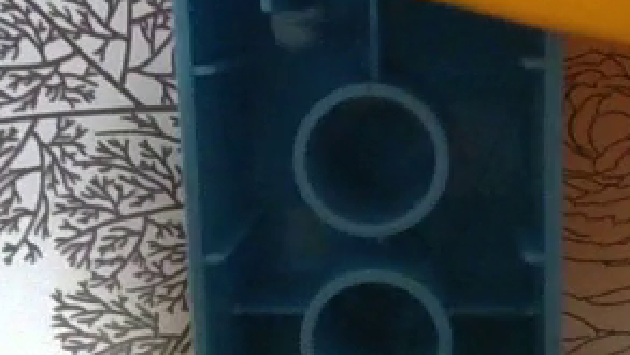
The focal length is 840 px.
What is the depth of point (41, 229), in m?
0.098
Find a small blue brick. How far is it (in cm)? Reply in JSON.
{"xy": [373, 130], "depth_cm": 8.1}
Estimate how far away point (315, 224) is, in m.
0.084
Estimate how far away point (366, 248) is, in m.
0.080
